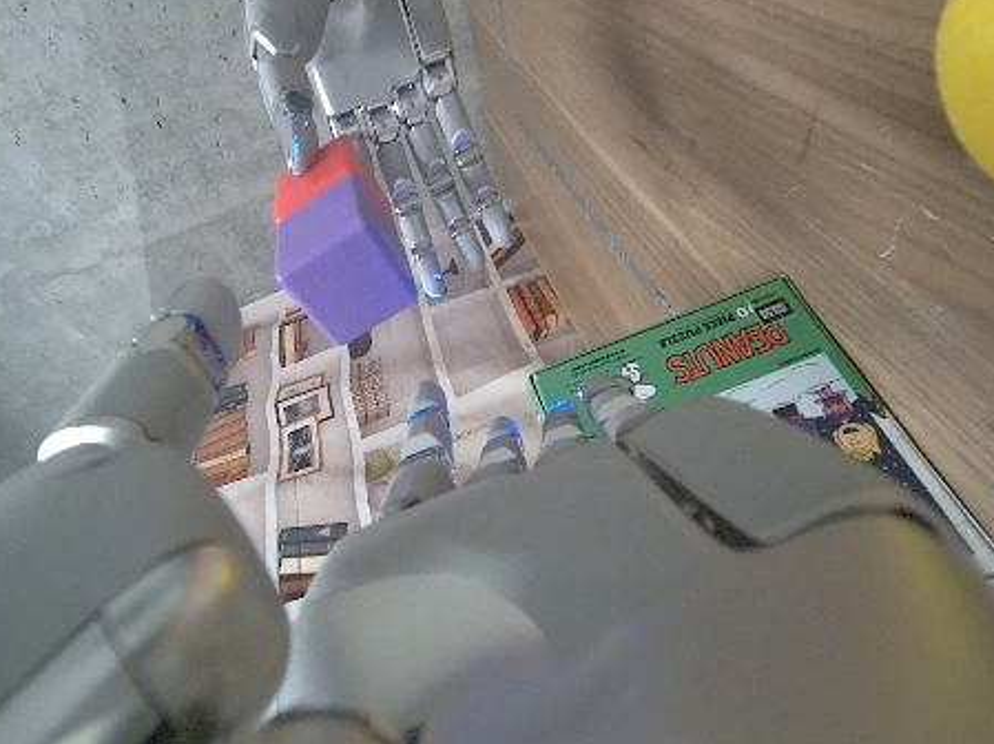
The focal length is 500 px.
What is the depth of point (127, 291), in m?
1.028
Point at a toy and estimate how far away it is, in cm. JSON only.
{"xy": [342, 249], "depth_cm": 18.6}
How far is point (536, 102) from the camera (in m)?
0.619
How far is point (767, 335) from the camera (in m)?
0.262
